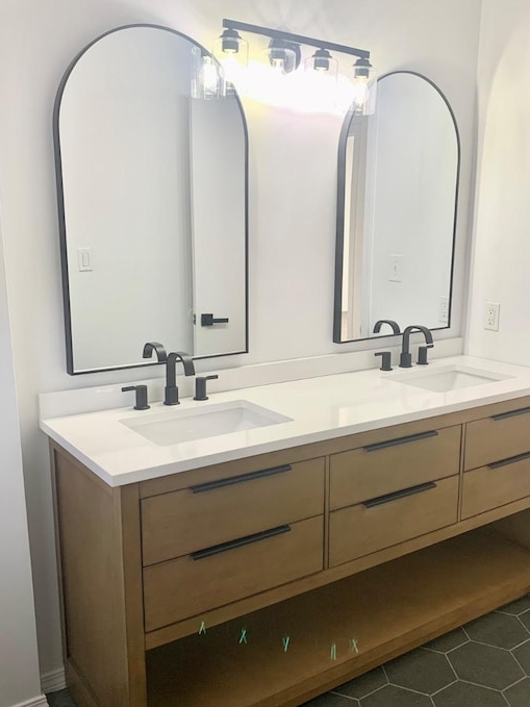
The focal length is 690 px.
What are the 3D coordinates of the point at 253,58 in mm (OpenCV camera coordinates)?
(-36, -926, 2179)

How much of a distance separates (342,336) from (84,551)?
3.92ft

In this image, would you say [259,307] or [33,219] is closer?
[33,219]

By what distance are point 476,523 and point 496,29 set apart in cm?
185

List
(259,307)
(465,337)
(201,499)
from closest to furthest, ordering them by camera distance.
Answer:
(201,499) → (259,307) → (465,337)

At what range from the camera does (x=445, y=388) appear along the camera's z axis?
2.71 m

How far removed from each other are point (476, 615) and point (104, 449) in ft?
4.89

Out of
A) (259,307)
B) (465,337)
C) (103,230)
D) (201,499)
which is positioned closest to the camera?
(201,499)

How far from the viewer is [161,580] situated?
164 cm

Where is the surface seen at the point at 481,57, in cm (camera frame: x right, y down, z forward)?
(85, -116, 270)

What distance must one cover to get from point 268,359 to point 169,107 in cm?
87

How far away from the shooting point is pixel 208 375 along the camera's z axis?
2233mm

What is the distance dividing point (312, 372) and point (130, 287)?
76 cm

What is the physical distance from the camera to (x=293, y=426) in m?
1.89

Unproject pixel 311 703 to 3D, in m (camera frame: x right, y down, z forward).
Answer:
(0.14, 1.03, 2.01)

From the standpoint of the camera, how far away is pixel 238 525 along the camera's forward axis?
1748 mm

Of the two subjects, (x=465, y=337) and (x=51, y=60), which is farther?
(x=465, y=337)

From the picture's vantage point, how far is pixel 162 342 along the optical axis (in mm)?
2140

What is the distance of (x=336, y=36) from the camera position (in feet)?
7.67

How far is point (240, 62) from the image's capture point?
7.02 ft

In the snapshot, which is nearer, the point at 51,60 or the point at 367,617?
the point at 51,60

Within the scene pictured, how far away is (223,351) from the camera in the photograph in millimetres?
2269

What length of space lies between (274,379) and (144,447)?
0.76 meters
